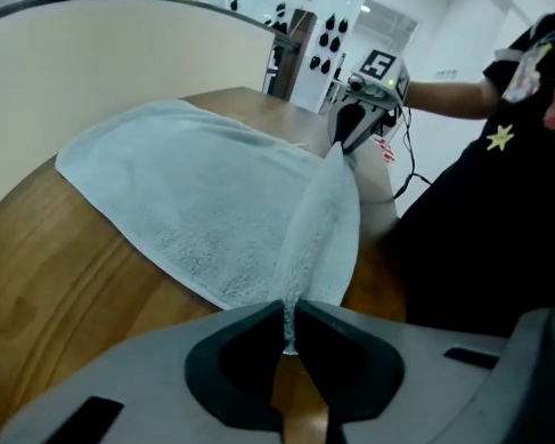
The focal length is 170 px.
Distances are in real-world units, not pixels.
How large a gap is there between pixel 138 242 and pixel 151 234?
0.014 meters

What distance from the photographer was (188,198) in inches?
7.24

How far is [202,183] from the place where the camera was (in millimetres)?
203

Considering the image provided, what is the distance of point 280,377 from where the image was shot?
4.20 inches

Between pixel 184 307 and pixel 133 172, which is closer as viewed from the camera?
pixel 184 307

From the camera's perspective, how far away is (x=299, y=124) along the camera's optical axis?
42.9 cm

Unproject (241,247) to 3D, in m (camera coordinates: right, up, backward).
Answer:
(-0.036, -0.025, -0.165)

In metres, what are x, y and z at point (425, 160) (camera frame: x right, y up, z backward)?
(1.754, 0.732, -1.570)

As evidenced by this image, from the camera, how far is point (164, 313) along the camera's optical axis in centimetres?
11.6

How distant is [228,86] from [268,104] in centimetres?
19.1

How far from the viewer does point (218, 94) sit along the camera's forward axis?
0.452m

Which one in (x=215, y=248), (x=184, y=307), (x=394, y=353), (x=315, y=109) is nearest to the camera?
(x=394, y=353)

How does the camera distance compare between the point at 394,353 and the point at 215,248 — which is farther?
the point at 215,248

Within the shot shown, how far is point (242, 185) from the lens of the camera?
0.715 ft

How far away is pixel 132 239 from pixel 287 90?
1.480m

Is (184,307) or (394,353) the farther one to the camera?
(184,307)

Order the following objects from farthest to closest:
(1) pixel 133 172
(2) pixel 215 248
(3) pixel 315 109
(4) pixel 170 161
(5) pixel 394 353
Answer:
(3) pixel 315 109, (4) pixel 170 161, (1) pixel 133 172, (2) pixel 215 248, (5) pixel 394 353

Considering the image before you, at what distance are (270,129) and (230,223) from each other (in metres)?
0.282

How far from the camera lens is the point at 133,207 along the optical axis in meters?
0.157

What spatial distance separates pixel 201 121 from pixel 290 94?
1.280 metres

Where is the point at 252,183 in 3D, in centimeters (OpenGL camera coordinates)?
(-3.4, 5.2, -22.5)

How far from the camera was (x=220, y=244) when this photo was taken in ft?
0.529

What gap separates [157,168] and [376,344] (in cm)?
27.1
